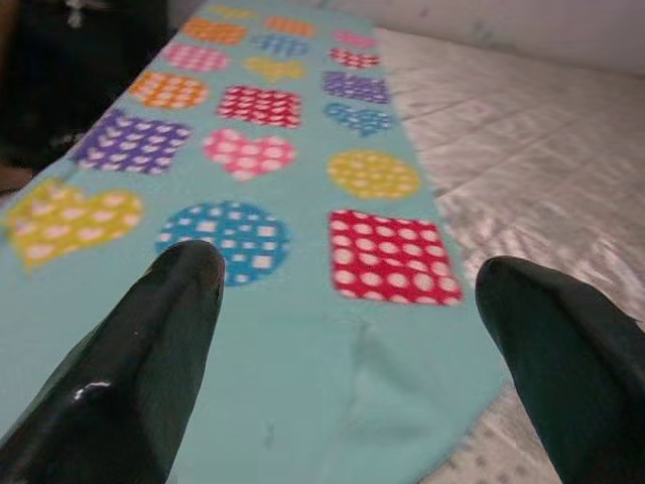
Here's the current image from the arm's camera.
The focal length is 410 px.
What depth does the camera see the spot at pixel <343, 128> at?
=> 66.7 centimetres
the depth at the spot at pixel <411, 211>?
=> 51.7 centimetres
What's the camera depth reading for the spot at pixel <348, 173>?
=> 55.9 centimetres
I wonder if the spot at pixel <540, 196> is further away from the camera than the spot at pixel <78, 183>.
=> yes
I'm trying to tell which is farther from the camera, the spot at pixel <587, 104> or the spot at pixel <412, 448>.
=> the spot at pixel <587, 104>
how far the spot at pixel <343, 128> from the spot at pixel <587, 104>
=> 74.3 centimetres
